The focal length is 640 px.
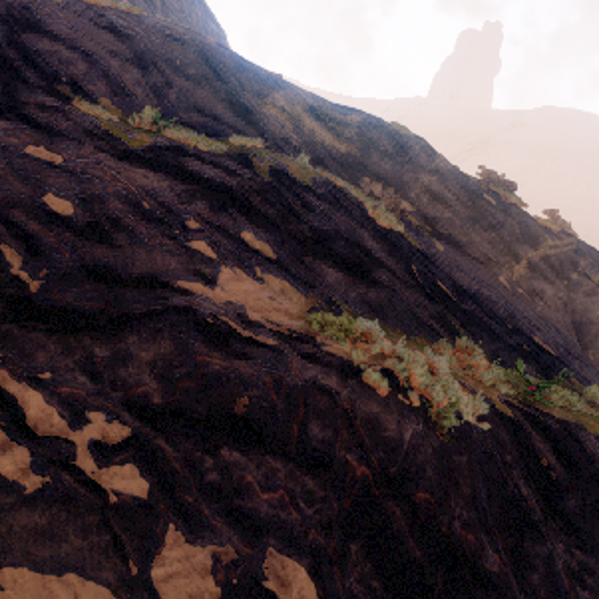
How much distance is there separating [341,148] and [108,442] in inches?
436

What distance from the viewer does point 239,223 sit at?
8574 millimetres

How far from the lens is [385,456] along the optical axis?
5776 millimetres

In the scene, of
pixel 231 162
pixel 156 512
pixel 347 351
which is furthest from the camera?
pixel 231 162

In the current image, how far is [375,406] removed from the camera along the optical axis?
5.97m

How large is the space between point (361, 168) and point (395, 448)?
9.80 m

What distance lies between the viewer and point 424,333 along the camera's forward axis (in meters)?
9.42

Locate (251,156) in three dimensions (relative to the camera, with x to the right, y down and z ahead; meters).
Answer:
(-0.82, -2.47, 10.59)

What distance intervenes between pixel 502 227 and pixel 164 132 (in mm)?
10230

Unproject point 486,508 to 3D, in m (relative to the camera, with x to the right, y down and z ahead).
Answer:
(1.66, 1.79, 6.34)

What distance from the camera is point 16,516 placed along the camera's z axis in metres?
4.11

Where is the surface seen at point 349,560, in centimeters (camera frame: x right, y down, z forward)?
(35, 185, 522)

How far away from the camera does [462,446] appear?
6478mm

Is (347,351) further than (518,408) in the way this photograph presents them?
No

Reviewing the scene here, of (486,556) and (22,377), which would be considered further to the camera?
(486,556)

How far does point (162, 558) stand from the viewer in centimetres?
443

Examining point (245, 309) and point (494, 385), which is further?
point (494, 385)

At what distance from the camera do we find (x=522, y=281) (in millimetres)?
15571

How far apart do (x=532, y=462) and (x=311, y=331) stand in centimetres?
279

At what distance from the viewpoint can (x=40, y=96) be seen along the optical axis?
9.36m

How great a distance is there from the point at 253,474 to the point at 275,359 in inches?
42.8

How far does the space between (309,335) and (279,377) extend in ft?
3.01

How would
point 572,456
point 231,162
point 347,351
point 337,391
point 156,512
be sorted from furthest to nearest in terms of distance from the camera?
point 231,162
point 572,456
point 347,351
point 337,391
point 156,512
